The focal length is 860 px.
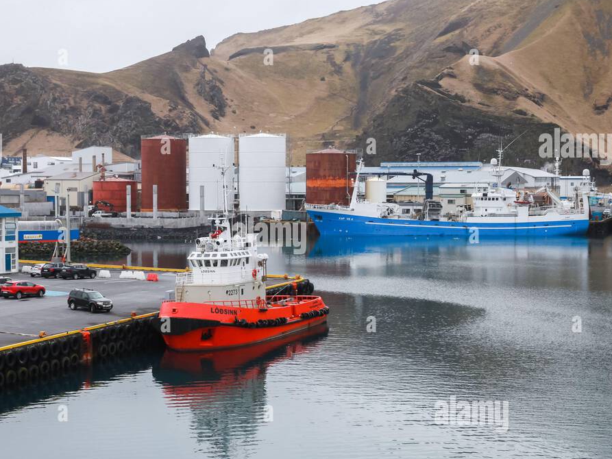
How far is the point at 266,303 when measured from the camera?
51302 mm

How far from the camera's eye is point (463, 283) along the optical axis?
75393 mm

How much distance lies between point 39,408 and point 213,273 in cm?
1466

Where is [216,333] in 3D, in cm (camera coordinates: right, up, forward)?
(-472, -549, 4492)

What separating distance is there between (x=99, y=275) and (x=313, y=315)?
1927 centimetres

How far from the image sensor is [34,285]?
5054 centimetres

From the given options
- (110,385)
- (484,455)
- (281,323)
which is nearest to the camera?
(484,455)

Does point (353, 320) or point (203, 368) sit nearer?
point (203, 368)

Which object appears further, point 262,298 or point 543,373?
point 262,298

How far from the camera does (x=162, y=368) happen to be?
4191 centimetres

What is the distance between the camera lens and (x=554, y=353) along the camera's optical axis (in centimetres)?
4607

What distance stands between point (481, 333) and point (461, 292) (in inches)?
696

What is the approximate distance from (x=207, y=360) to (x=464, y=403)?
1390cm

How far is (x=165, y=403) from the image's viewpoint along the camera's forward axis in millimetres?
35400

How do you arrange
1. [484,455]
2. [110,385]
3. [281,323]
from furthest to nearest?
[281,323], [110,385], [484,455]

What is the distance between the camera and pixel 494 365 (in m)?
43.1

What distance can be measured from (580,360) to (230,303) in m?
18.5

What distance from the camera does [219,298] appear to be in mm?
46161

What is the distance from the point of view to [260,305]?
4839 cm

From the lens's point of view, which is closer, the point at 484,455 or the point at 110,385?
the point at 484,455

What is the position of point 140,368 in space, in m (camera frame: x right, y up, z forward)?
(-8.06, -6.77, 41.50)

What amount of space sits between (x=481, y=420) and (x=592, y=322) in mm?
24723

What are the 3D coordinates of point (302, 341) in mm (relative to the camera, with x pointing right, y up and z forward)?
(-196, -6418, 49111)
